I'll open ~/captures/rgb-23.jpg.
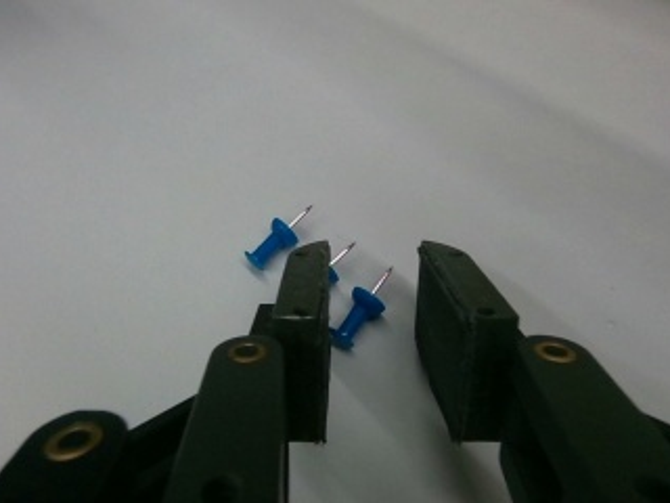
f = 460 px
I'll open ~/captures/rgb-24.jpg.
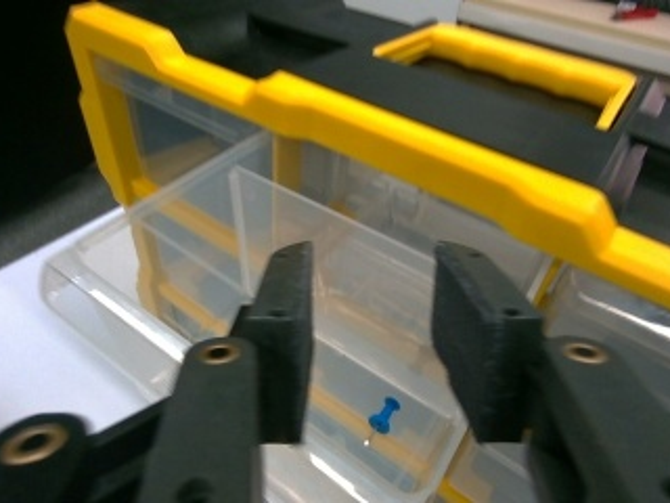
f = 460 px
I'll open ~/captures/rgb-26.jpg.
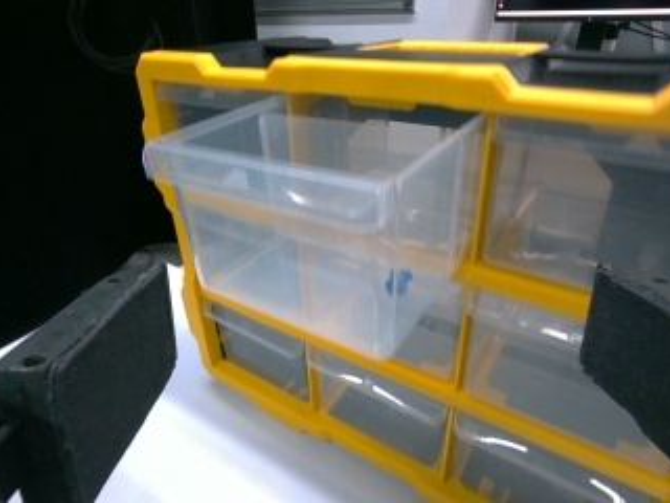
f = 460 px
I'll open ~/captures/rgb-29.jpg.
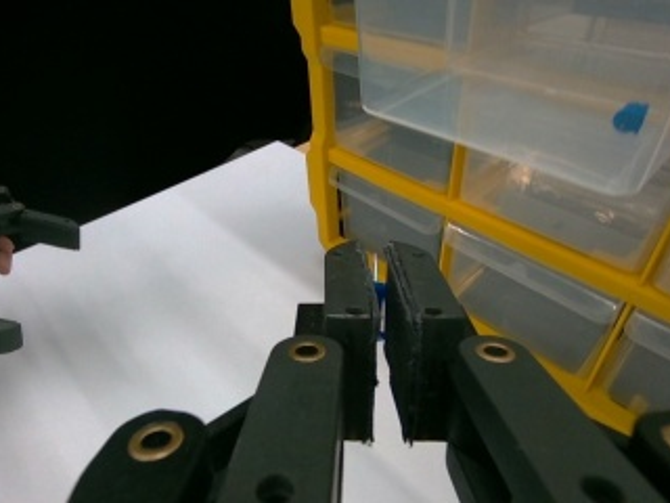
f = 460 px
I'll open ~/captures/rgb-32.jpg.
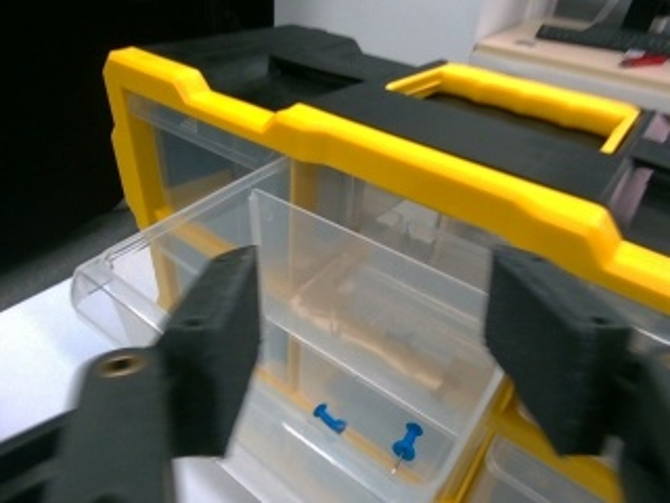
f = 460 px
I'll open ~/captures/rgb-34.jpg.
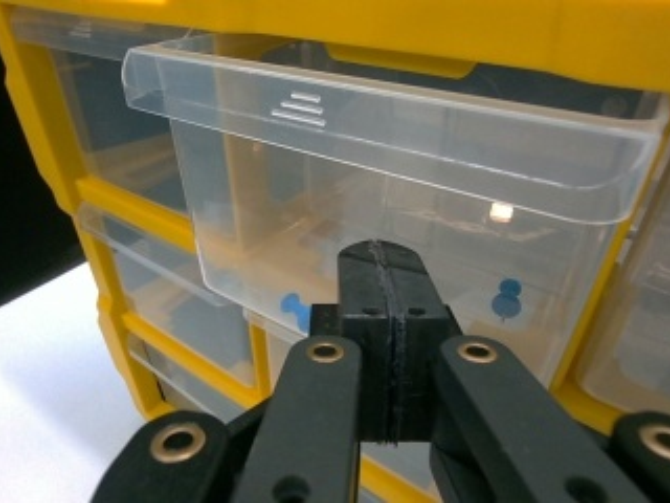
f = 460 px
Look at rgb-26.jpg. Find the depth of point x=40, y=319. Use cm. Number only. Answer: 147.8
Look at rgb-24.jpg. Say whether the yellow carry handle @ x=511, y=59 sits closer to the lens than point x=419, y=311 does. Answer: no
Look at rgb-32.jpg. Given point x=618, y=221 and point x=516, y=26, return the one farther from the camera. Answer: point x=516, y=26
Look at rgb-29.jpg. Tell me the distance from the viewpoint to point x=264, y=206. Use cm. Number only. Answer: 53.7
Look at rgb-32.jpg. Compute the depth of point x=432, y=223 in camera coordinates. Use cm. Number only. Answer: 18.5
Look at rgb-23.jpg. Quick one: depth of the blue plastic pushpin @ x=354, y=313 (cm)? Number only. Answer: 11.1
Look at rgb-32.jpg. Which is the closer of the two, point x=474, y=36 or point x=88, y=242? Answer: point x=474, y=36
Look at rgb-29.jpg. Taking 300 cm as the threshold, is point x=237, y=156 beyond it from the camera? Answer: no
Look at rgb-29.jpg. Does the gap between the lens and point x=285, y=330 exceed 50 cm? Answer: no
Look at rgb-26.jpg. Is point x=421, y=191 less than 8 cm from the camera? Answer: no
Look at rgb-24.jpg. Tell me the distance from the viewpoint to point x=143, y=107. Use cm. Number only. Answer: 25.0
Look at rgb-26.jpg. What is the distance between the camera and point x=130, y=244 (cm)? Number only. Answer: 168.9
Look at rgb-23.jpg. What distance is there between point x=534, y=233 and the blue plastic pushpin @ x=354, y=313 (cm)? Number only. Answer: 5.3
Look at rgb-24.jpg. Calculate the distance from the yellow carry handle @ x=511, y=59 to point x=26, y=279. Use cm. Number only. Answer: 52.7
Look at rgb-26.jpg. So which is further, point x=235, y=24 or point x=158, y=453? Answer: point x=235, y=24
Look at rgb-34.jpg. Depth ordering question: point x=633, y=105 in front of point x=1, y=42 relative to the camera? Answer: yes
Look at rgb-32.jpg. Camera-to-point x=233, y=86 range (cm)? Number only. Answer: 23.5
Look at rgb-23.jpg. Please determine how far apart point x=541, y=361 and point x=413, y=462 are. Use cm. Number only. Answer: 4.4
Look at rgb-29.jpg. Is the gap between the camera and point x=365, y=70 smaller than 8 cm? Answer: no
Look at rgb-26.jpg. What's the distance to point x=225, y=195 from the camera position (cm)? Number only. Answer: 17.3
